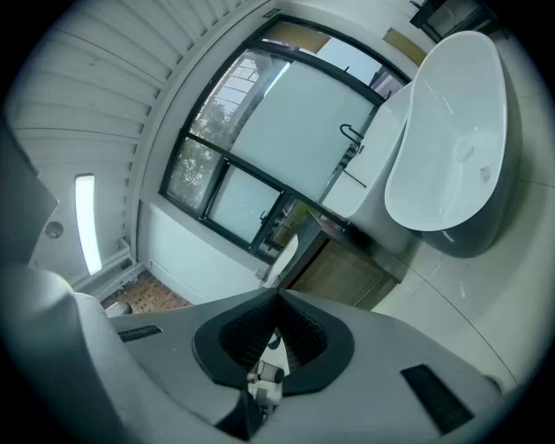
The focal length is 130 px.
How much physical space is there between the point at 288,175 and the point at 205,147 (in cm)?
144.7

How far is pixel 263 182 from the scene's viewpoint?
1932 millimetres

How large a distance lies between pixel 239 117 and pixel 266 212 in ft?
5.17

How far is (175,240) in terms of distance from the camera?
1.98m

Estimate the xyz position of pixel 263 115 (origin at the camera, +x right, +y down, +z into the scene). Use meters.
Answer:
(-0.218, -1.628, 1.721)

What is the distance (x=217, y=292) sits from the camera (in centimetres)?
220.2

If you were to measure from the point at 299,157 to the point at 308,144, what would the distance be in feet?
0.80

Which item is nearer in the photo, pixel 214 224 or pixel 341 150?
pixel 341 150

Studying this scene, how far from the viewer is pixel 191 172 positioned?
6.607 ft

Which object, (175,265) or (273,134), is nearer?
(273,134)

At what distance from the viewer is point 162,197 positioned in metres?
2.09

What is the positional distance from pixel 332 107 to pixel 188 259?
11.331 feet

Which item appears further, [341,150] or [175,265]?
[175,265]

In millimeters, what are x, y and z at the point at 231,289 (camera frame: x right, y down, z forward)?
(-810, 1194, 2135)

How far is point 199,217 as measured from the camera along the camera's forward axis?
214.3 centimetres

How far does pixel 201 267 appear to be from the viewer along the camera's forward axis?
206.1cm

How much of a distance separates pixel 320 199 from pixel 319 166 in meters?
0.51

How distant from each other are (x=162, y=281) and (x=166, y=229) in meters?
1.45

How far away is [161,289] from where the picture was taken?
7.285 feet

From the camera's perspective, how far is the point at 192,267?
2.10 m

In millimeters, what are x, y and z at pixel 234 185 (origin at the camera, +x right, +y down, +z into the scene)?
(-685, -574, 2025)
